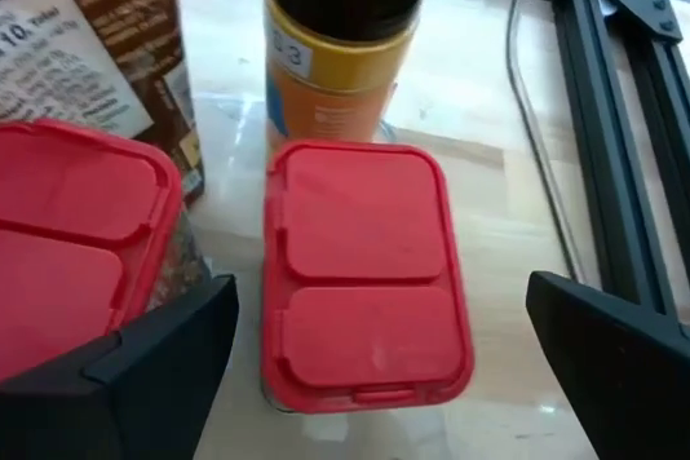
Hey, how wide's the red-lidded container located at (366,339)? No need to be exact.
5 centimetres

